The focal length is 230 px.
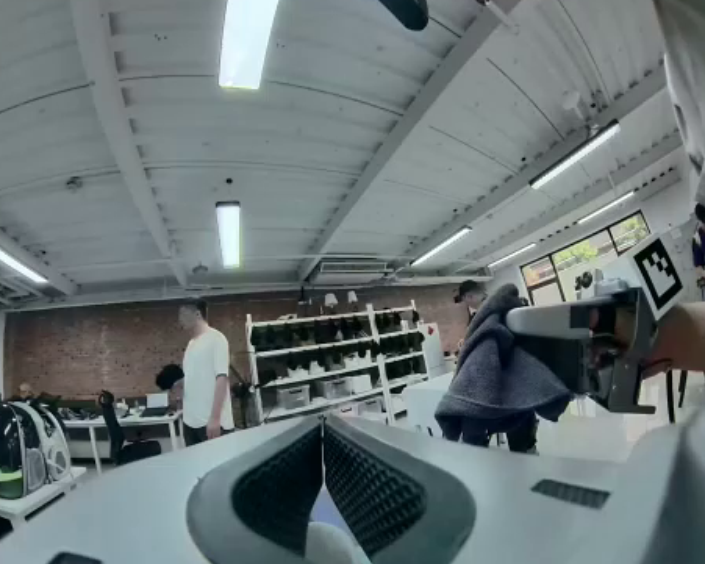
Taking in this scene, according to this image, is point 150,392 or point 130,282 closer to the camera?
point 150,392

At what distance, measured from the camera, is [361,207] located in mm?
2834

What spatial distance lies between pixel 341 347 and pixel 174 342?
262.3 centimetres

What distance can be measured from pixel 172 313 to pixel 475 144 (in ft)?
15.02

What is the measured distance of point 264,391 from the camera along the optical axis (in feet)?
9.44

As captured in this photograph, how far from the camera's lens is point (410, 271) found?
4988 millimetres

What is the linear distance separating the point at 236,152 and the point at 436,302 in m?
4.83

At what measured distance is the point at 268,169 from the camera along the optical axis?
195.5cm

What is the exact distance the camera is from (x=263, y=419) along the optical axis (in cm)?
260.5

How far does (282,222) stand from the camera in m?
2.77

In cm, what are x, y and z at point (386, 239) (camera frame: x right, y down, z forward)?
(55.9, -68.5, 382.6)

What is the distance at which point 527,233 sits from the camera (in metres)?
4.16

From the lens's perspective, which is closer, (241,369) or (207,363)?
(207,363)

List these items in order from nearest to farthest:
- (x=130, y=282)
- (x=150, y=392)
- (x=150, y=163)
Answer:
(x=150, y=163), (x=150, y=392), (x=130, y=282)

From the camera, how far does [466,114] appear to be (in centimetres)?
180.3

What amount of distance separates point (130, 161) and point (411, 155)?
7.899 feet

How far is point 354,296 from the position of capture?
4.01m

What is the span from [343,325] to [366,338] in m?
0.45

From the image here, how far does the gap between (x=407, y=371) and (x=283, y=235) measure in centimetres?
304.2

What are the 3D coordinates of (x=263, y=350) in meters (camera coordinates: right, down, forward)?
(-1.223, 0.948, 3.011)

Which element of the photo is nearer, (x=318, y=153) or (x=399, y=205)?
(x=318, y=153)

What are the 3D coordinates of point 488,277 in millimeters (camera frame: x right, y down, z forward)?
(3207, -148, 5281)

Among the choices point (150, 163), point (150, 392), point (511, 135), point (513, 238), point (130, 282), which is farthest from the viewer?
point (513, 238)
